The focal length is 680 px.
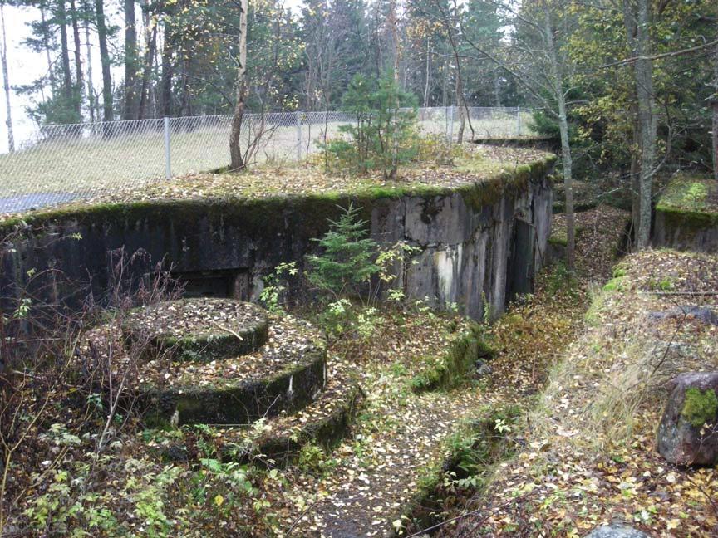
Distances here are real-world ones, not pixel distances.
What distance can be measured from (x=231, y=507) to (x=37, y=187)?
22.4 feet

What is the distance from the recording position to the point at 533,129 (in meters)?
24.2

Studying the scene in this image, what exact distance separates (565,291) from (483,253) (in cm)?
429

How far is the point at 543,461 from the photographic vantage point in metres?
5.38

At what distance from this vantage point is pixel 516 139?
25406 millimetres

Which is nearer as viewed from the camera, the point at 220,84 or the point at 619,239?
the point at 619,239

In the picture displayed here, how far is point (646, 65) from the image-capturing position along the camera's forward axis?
14.1m

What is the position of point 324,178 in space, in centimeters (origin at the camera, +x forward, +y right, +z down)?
(1276, -65, -170)

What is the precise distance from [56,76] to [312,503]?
88.7 feet

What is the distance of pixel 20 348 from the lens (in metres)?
7.19

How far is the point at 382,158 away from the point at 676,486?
347 inches

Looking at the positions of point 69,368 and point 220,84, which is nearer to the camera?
point 69,368

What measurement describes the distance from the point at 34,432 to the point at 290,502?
7.48ft

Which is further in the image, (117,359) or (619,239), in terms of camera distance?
(619,239)

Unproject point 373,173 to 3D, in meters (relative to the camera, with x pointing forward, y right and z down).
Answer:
(13.10, 0.28, -1.86)

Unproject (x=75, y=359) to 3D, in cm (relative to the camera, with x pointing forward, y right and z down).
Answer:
(649, -273, 87)

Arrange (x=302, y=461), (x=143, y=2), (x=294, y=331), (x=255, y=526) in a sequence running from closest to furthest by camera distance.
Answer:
1. (x=255, y=526)
2. (x=302, y=461)
3. (x=294, y=331)
4. (x=143, y=2)

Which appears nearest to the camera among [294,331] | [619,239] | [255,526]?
[255,526]

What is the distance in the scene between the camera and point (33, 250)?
350 inches

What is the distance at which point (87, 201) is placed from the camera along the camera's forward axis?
33.1 feet

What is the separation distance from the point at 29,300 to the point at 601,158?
1706cm

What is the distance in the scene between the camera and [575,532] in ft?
14.4

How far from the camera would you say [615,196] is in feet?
69.1
